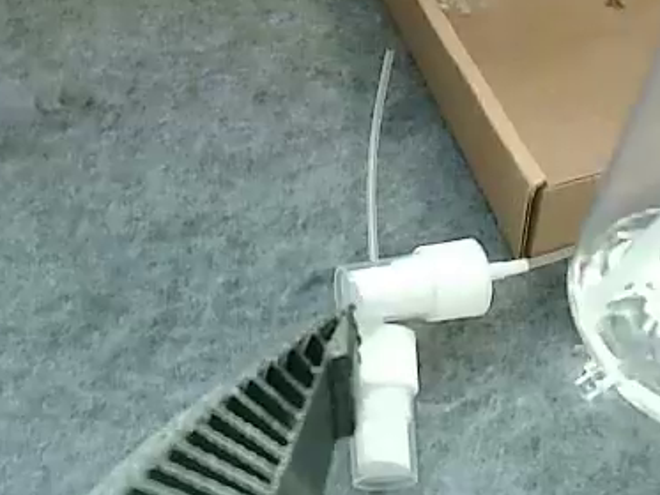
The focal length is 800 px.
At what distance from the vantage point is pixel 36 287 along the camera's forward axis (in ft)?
0.852

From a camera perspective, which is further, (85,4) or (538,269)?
(85,4)

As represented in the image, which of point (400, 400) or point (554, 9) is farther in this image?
point (554, 9)

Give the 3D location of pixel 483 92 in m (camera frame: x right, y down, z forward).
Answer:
(0.045, -0.045, 0.229)

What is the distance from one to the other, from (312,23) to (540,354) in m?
0.156

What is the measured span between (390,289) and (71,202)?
4.77 inches

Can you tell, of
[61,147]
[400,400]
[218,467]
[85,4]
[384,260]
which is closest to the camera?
[218,467]

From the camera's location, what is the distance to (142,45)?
1.015 ft

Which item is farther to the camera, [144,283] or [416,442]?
[144,283]

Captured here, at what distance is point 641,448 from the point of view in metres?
0.212

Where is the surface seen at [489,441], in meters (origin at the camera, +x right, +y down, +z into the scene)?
(0.044, 0.053, 0.218)

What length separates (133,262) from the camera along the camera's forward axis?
0.260m

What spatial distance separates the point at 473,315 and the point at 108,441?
0.108m

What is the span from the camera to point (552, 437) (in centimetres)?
21.7

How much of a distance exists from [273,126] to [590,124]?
11.0cm

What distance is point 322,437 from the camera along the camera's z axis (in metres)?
0.119

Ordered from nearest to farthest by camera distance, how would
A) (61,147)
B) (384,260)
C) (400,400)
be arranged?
1. (400,400)
2. (384,260)
3. (61,147)

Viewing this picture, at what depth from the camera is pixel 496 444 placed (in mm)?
217

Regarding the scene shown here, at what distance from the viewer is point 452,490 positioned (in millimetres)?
213

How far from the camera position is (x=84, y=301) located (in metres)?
0.255

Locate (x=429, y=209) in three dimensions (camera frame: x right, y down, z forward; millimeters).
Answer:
(32, -12, 257)

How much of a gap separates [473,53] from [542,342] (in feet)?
0.374
